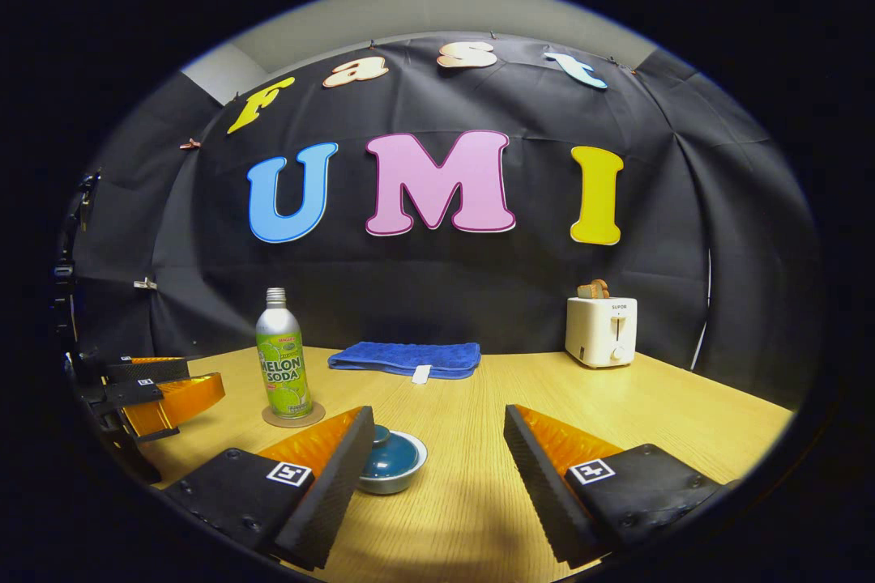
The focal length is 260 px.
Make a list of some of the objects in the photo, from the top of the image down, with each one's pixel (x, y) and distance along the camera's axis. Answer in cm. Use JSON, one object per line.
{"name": "pink letter M", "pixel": [473, 163], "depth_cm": 57.7}
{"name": "blue letter U", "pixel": [266, 223], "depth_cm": 63.5}
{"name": "yellow letter I", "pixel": [595, 224], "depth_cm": 58.0}
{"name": "white toaster", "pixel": [601, 332], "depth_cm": 47.6}
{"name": "green melon soda bottle", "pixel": [279, 340], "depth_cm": 28.0}
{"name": "blue towel", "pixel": [457, 361], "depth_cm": 58.4}
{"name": "round brown coaster", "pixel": [317, 413], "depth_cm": 32.5}
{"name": "blue lidded bowl", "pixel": [394, 458], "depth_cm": 15.7}

